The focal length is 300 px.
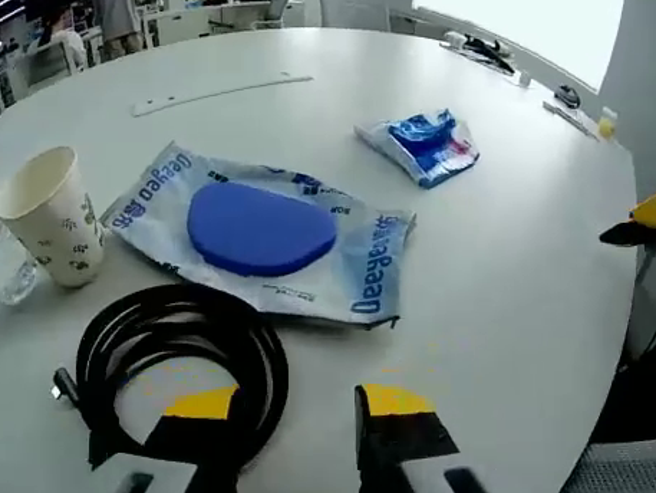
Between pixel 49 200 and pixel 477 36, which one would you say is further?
pixel 477 36

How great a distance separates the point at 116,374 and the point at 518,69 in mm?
2589

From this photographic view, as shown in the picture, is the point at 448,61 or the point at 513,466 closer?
the point at 513,466

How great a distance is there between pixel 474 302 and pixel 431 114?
31.4 cm

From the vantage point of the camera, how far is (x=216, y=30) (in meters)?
2.794

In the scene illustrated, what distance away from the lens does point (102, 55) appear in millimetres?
1647

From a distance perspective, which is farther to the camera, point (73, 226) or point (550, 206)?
point (550, 206)

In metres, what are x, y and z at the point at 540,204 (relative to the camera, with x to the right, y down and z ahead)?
(0.258, -0.051, 0.298)

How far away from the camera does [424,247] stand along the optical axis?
0.730 feet

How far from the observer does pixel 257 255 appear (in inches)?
7.18

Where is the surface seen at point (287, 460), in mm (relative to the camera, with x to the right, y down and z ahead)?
(-17, 103, 118)

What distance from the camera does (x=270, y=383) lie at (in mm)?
139

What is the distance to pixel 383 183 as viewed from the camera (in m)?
0.270

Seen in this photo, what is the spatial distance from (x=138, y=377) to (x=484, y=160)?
41.3cm

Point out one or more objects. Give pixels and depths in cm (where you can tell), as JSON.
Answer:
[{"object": "white worktop", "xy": [520, 272], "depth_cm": 21.9}, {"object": "coiled black cable", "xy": [180, 365]}, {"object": "paper cup", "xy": [49, 216], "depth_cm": 11.0}, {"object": "blue-disc packet", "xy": [261, 236], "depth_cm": 19.4}]

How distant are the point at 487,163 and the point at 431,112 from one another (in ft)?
0.445

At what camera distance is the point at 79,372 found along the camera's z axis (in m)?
0.107

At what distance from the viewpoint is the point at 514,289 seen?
20.6cm
